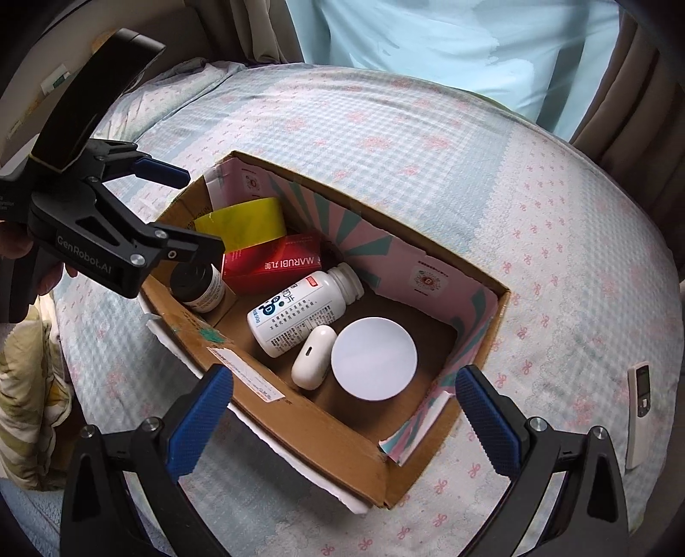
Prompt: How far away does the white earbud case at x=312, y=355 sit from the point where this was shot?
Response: Somewhere near 20.9 cm.

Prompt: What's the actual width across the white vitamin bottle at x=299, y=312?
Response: Just about 4.4 cm.

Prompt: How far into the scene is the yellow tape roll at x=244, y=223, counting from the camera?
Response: Approximately 22.6 cm.

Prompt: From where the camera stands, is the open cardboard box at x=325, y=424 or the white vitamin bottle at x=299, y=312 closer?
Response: The open cardboard box is closer to the camera.

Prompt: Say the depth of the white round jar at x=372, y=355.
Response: It's roughly 20.3 cm from the lens.

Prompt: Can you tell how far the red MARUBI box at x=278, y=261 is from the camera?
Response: I'd estimate 24.5 cm.

